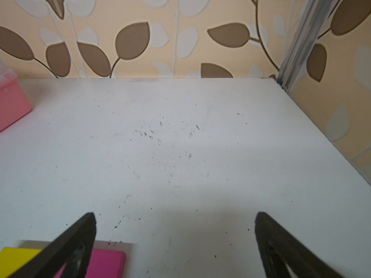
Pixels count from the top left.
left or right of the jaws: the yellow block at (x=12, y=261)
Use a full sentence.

The yellow block at (x=12, y=261) is positioned to the gripper's left.

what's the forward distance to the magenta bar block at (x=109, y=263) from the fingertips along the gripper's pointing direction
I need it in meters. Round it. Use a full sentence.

The forward offset of the magenta bar block at (x=109, y=263) from the gripper's fingertips along the gripper's pointing direction is 0.02 m.

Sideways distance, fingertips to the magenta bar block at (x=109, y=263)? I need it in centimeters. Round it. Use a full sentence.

In the left-right direction, the magenta bar block at (x=109, y=263) is displaced from the claw by 6 cm to the left.

